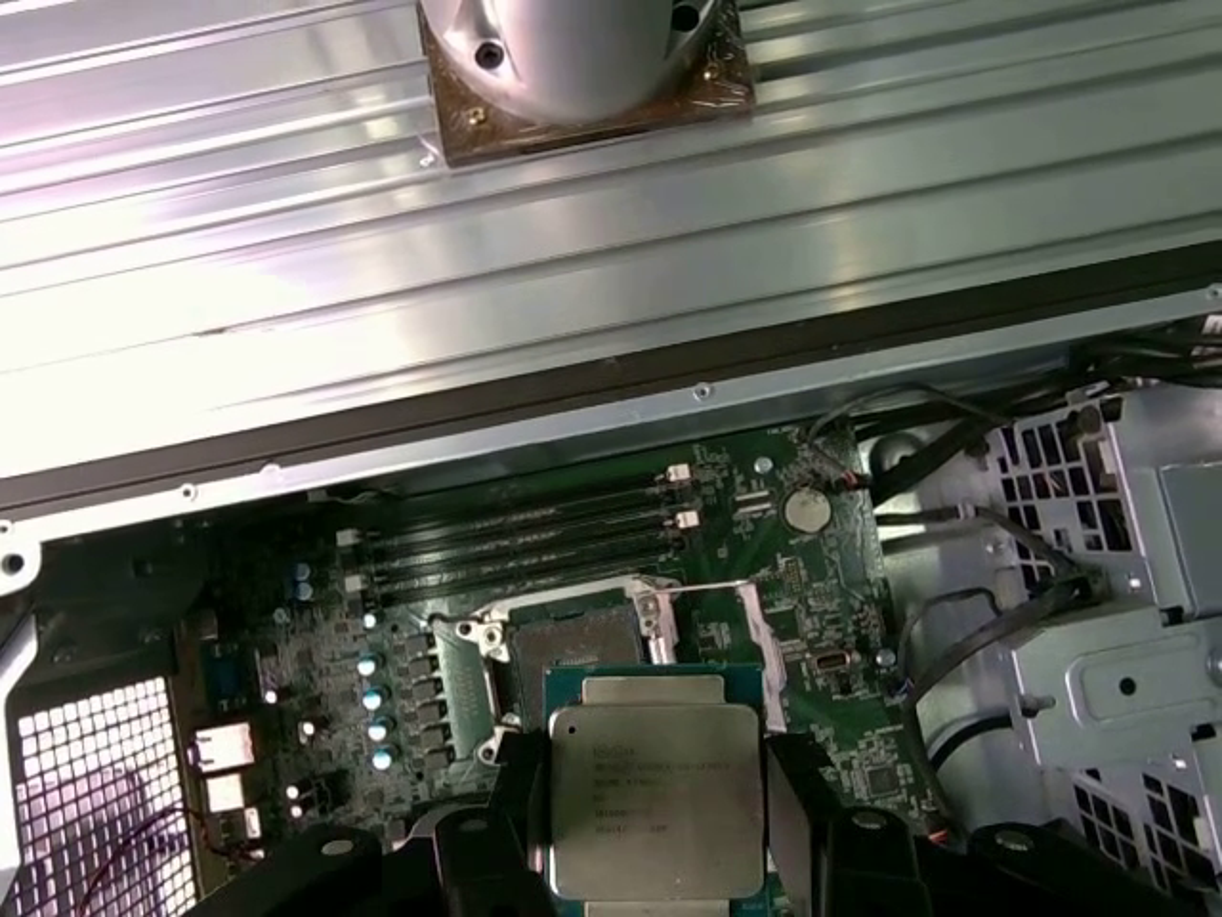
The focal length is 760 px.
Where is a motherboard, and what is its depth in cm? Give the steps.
Location: (388, 629)
Opposite edges: (210, 716), (893, 622)
Size in the image = sqrt((893 - 210)^2 + (716 - 622)^2) = 689 px
True size ≈ 30.2 cm
Distance = focal length * true size / size in the image = 760 * 30.2 / 689 = 33.3 cm
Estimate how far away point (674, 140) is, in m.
0.381
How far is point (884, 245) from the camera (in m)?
0.374
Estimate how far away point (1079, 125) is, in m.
0.376
